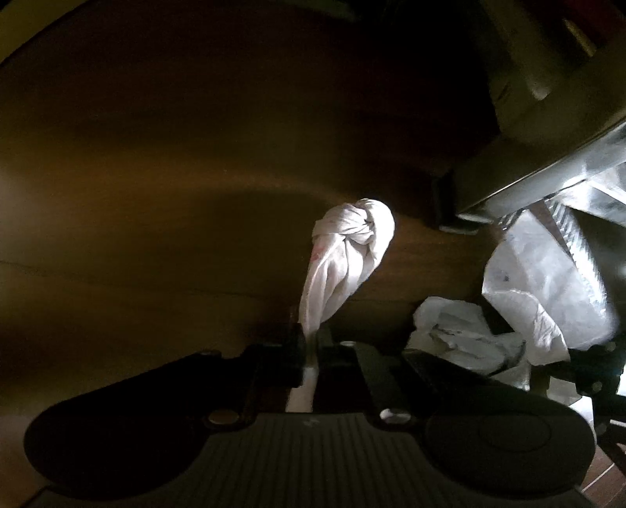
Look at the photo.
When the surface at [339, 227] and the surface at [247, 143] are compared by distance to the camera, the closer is the surface at [339, 227].
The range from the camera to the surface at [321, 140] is 8.0 inches.
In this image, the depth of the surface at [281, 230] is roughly 7.7 inches.
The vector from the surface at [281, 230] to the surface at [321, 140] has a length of 2.9 inches.
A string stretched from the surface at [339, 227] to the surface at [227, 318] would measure 4.0 inches.
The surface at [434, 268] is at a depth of 7.8 inches.
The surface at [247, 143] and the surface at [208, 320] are 5.1 inches apart.
